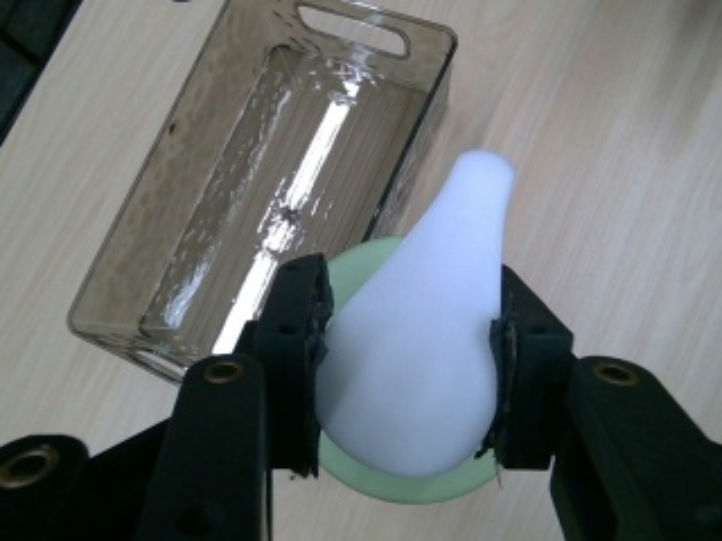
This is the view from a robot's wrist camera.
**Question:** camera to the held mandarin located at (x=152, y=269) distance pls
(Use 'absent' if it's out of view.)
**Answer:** absent

